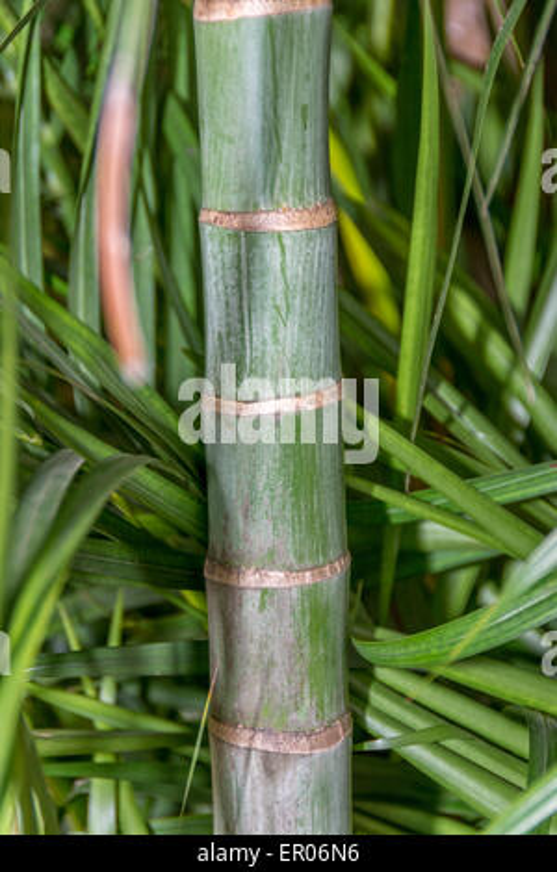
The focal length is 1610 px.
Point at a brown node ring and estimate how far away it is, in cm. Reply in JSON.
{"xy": [273, 576], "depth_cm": 84.5}
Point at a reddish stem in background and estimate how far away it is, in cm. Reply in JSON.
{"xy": [119, 227], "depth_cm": 63.1}
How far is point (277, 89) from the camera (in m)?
0.753
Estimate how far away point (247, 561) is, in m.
0.846
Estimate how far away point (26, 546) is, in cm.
68.1
